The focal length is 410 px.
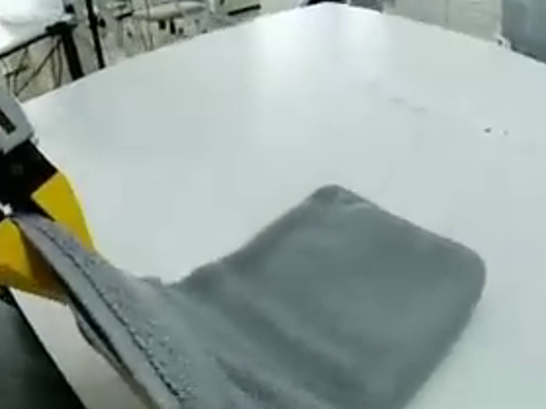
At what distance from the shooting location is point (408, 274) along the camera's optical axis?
317 mm

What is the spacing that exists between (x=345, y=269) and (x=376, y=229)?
0.055 meters

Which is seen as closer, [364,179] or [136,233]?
[136,233]

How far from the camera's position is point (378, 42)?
0.882 meters

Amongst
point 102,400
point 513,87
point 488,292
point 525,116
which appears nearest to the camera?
point 102,400

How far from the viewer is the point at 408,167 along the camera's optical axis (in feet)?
1.527

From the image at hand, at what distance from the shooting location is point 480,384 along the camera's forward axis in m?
0.255

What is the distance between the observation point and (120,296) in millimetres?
140

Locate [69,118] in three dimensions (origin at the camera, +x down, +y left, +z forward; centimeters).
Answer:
(-14.6, 32.1, 60.0)

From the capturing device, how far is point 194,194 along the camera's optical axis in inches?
16.75

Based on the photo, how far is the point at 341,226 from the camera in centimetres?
36.3

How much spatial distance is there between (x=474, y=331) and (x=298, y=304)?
0.147 meters

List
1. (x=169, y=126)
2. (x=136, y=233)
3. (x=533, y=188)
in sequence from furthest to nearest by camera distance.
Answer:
(x=169, y=126) → (x=533, y=188) → (x=136, y=233)

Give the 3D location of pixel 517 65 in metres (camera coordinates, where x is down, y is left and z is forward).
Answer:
(-0.337, -0.609, 0.836)

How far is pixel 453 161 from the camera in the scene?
0.480m

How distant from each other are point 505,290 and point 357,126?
0.298 meters

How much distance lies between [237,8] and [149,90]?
148.88 inches

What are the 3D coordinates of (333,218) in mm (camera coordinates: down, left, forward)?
(12, -55, 373)

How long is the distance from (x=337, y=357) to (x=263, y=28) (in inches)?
35.45

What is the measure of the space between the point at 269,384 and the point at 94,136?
445 millimetres

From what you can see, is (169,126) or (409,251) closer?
(409,251)

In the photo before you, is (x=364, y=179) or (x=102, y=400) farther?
(x=364, y=179)

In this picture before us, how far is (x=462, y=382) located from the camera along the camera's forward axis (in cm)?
25.7
